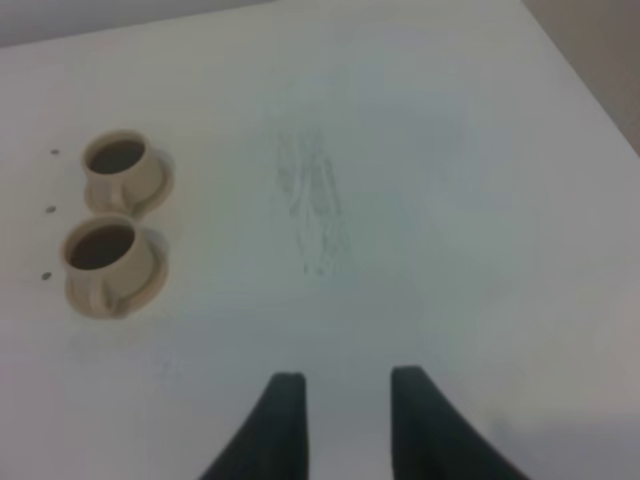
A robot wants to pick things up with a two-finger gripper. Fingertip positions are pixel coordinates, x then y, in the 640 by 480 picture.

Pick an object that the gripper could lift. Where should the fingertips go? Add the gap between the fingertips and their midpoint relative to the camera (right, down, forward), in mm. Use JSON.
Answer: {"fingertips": [[59, 294], [162, 239]], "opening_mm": 78, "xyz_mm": [-150, 18, 437]}

